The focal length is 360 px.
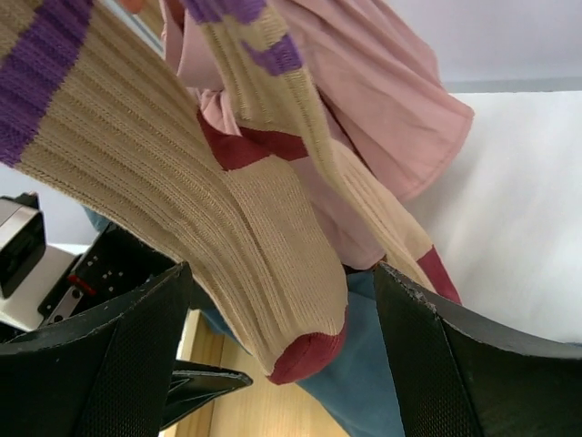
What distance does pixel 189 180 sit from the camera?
0.14 m

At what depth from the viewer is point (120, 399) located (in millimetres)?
88

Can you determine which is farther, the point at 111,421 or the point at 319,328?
the point at 319,328

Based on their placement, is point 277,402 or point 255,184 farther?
point 277,402

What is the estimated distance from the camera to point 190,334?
15.22 inches

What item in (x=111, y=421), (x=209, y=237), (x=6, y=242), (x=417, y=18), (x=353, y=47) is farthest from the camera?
(x=417, y=18)

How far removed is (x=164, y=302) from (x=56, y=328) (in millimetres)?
37

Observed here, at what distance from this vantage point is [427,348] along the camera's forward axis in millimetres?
96

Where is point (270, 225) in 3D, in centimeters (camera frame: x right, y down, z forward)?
(-1.0, 0.2, 16.8)

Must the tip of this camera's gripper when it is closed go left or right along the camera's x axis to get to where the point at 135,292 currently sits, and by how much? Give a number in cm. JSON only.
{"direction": "left", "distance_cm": 4.4}

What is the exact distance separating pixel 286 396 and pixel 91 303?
0.20 m

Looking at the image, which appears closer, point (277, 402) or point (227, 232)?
point (227, 232)

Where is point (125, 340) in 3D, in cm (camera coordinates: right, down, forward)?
(-4.2, 3.0, 9.0)

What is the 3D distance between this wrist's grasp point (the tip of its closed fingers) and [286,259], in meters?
0.03

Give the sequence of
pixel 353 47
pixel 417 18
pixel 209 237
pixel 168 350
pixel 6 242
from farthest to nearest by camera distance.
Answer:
1. pixel 417 18
2. pixel 353 47
3. pixel 6 242
4. pixel 209 237
5. pixel 168 350

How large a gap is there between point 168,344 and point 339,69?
19.0 centimetres

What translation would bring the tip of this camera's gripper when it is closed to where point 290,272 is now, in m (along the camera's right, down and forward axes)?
(0.004, 0.005, 0.028)

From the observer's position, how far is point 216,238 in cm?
15.5

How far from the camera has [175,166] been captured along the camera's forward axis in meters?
0.14

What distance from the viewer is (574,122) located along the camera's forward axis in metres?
0.33

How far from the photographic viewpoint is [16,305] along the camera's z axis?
8.29 inches

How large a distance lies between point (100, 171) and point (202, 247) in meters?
0.05

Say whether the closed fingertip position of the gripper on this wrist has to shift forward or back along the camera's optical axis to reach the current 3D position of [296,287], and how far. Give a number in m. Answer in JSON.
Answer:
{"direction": "forward", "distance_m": 0.030}

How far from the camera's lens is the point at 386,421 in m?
0.23

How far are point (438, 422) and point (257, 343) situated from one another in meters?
0.10

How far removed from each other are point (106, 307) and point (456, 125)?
0.24 m

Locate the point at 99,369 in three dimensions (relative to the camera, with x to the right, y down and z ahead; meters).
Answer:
(-0.042, 0.033, 0.078)
